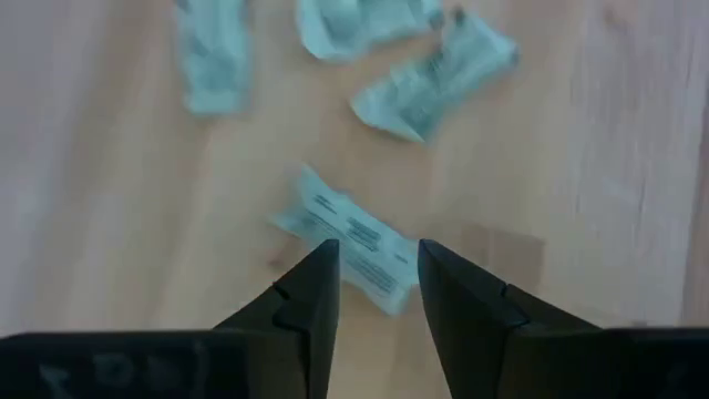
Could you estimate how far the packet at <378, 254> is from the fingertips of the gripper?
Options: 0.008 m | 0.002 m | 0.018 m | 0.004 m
0.018 m
